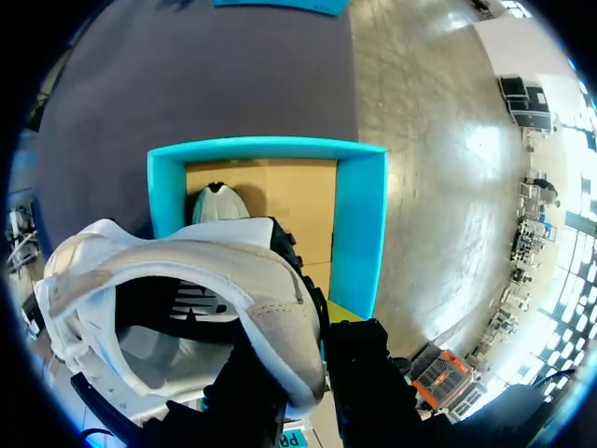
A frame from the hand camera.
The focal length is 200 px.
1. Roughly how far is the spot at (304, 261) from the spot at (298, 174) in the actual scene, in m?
0.172m
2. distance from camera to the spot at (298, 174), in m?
0.344m
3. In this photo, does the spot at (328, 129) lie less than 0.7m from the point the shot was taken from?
yes
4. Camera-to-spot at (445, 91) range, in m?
1.383m
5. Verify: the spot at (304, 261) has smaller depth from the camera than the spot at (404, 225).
yes
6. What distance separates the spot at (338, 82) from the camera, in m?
0.323m
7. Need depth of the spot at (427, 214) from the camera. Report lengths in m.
1.617m
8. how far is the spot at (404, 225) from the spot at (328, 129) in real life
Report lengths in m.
1.407m
